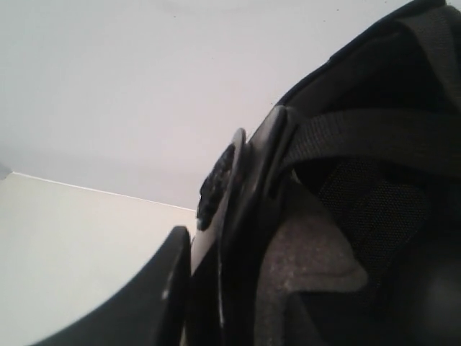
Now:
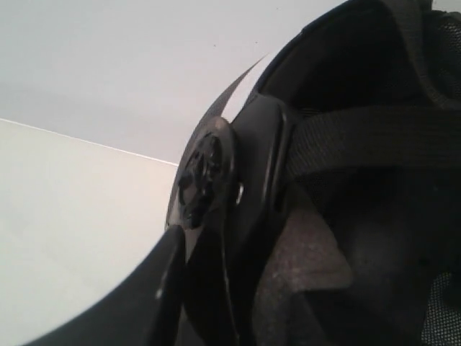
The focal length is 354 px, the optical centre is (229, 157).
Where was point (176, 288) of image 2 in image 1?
on the gripper
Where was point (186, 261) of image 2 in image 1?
on the gripper
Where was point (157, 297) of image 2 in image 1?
on the gripper
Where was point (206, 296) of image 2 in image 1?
moved
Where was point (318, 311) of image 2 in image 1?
on the gripper
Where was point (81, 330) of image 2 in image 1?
on the gripper
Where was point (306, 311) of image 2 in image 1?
on the gripper
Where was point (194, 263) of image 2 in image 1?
on the gripper
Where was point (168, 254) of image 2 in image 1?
on the gripper
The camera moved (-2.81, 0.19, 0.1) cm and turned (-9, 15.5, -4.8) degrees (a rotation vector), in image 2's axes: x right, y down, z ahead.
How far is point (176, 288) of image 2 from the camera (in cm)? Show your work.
Match in image 1: it moves with the camera, so can't triangulate
Estimated depth ~ 7.9 cm
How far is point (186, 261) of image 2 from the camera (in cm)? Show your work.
Match in image 1: it moves with the camera, so can't triangulate
Estimated depth ~ 9.5 cm
